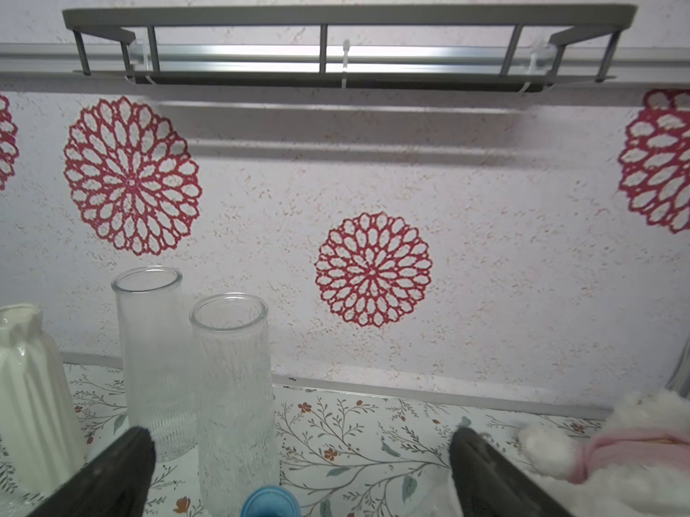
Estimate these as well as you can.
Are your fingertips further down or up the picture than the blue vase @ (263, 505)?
Up
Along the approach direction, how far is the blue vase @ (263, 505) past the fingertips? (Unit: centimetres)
6.2 cm
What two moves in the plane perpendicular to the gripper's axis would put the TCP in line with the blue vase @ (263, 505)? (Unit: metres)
Left by 0.027 m, down by 0.146 m
